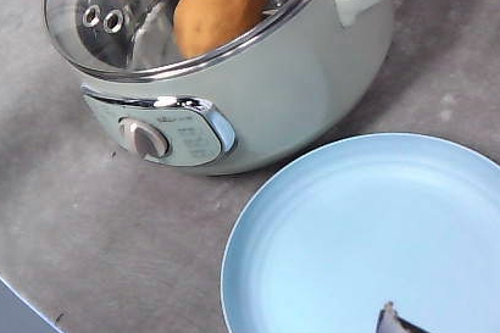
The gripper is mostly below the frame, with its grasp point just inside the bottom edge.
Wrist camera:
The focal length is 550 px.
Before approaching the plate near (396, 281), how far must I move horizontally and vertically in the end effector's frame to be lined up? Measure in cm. 13.6 cm to the right / 9.4 cm down
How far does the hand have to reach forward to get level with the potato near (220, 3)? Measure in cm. 31.4 cm
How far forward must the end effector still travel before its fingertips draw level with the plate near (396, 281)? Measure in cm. 20.1 cm
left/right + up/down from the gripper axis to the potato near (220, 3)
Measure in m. 0.025 m to the right / 0.073 m up
